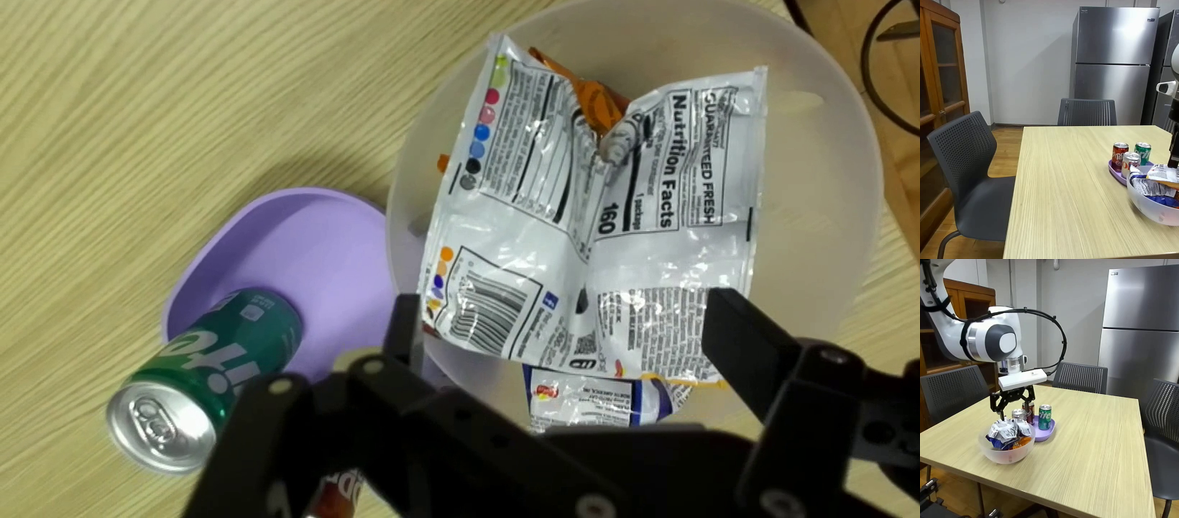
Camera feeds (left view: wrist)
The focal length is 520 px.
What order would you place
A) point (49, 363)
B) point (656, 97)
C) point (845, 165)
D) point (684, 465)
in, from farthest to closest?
point (49, 363), point (845, 165), point (656, 97), point (684, 465)

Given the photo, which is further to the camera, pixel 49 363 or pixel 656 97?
pixel 49 363

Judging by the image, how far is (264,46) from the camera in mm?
281

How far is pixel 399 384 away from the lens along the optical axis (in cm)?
10.4

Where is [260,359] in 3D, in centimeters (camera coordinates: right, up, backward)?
(-11.1, -5.8, -28.4)

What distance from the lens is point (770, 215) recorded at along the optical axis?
256 millimetres

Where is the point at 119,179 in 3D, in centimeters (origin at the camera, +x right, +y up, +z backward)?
(-20.8, 4.4, -31.6)

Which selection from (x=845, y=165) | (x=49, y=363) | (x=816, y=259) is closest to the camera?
(x=845, y=165)

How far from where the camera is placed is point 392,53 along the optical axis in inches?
10.97

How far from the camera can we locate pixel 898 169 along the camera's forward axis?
972 mm

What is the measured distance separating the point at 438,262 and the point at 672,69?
6.46 inches

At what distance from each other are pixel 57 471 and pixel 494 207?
44.6cm

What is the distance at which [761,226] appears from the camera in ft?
0.862

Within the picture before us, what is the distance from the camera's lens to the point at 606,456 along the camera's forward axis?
8.7 centimetres

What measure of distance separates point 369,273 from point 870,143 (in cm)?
25.3

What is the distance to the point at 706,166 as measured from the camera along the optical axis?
0.575ft

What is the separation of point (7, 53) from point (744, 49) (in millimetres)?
381

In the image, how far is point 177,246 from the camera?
331 millimetres

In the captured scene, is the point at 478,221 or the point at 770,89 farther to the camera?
the point at 770,89

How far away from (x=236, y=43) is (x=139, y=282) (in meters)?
0.172

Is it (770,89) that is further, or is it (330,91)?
(330,91)

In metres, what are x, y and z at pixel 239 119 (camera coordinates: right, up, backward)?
(-0.127, 0.075, -0.297)

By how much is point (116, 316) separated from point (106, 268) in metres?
0.036
